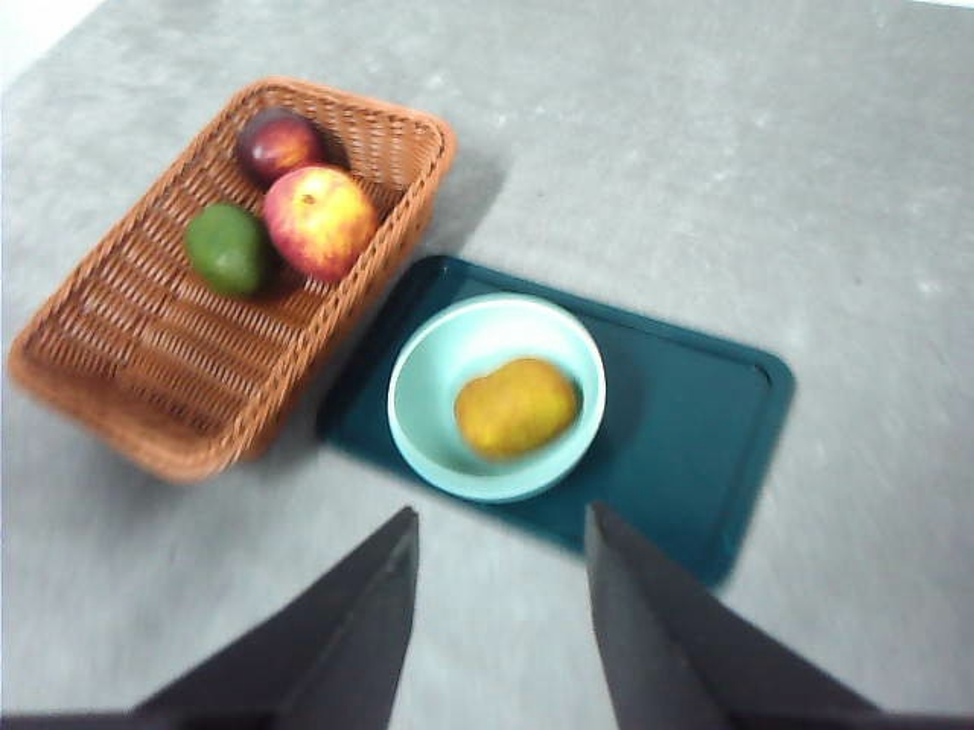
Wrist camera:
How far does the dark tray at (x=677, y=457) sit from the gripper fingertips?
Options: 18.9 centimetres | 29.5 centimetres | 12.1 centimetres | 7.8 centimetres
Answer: 29.5 centimetres
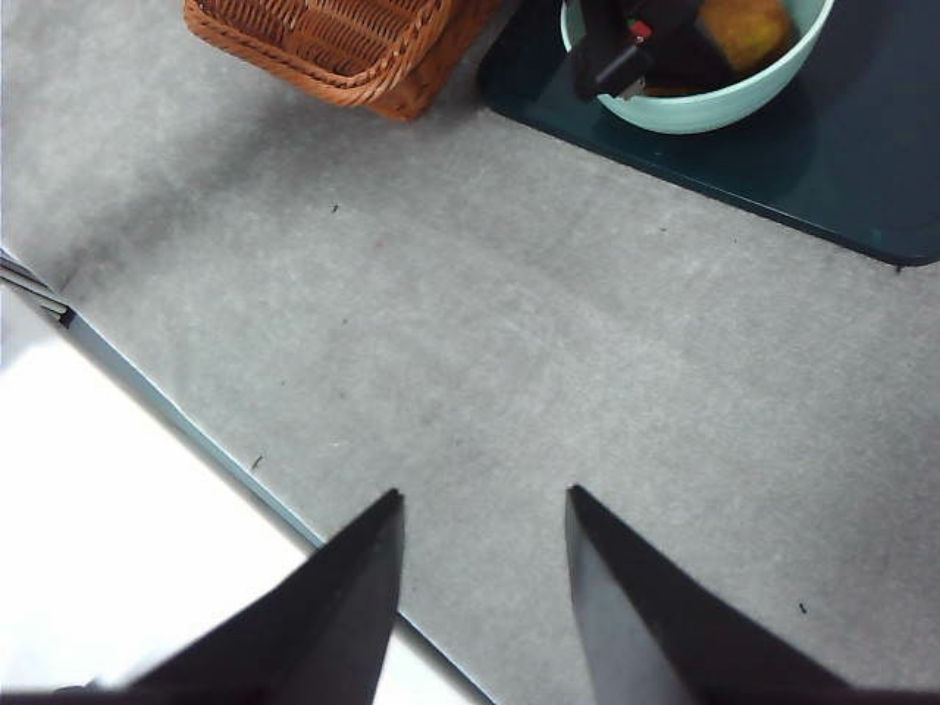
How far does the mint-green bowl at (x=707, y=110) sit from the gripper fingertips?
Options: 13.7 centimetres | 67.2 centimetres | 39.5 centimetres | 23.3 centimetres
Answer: 23.3 centimetres
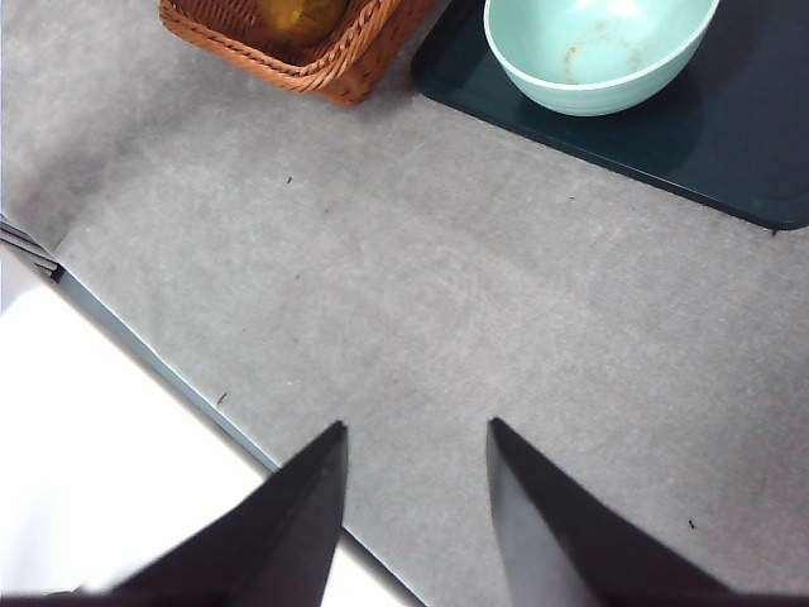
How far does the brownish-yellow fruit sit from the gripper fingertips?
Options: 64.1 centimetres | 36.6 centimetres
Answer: 36.6 centimetres
